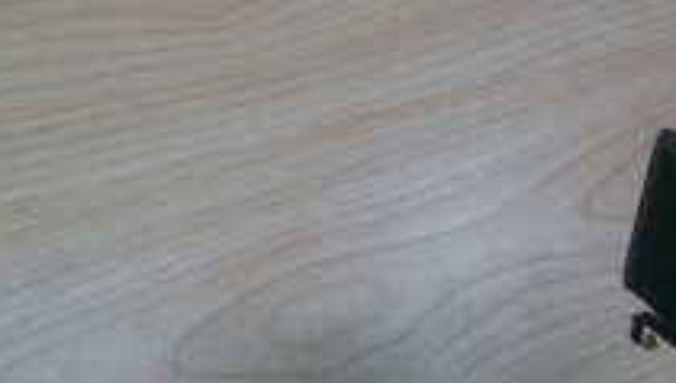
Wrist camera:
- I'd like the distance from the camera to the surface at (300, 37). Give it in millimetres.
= 194
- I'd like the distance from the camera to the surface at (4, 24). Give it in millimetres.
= 180
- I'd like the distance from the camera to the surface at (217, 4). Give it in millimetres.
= 198
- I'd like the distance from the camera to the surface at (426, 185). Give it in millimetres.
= 166
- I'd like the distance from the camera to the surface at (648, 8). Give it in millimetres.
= 227
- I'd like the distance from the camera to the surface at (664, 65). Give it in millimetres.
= 208
